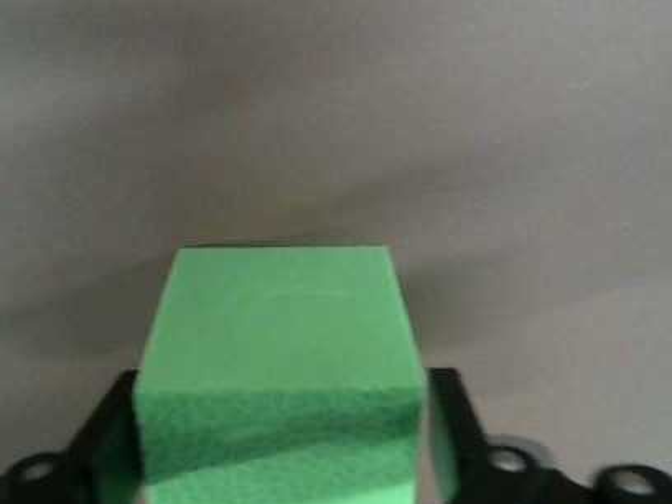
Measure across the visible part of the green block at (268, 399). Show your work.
Actual size: about 5.7 cm
Opposite edges: (134, 399), (422, 399)
Size in the image = 422 - 134 = 288 px
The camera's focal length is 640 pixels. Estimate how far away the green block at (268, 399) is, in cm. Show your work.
Distance from the camera = focal length * actual size / size in the image = 640 * 5.7 / 288 = 12.7 cm
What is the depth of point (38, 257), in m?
0.178
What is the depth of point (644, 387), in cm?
21.2
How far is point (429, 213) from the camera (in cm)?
18.2
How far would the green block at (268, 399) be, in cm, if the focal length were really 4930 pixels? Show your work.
Distance from the camera = focal length * actual size / size in the image = 4930 * 5.7 / 288 = 97.6 cm
